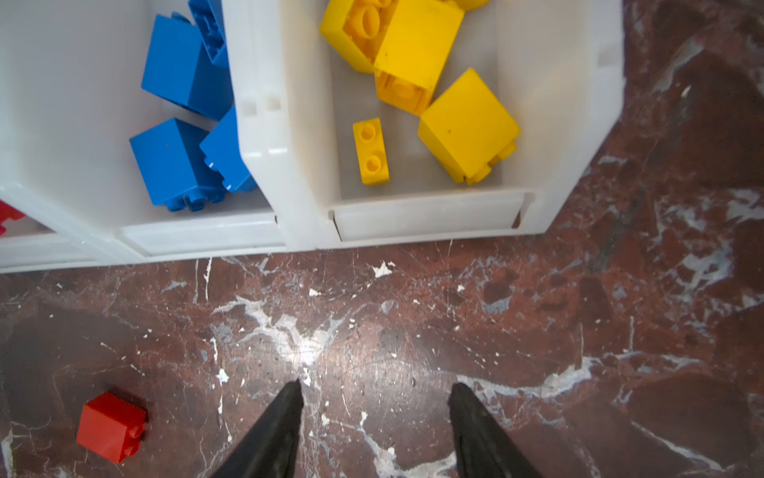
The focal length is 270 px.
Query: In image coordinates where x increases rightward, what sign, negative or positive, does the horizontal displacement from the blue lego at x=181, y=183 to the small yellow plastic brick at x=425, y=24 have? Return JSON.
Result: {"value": "positive"}
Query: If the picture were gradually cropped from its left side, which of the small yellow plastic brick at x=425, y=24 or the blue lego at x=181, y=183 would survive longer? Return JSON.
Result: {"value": "the small yellow plastic brick"}
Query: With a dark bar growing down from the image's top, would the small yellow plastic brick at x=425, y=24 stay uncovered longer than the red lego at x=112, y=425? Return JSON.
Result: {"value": "no"}
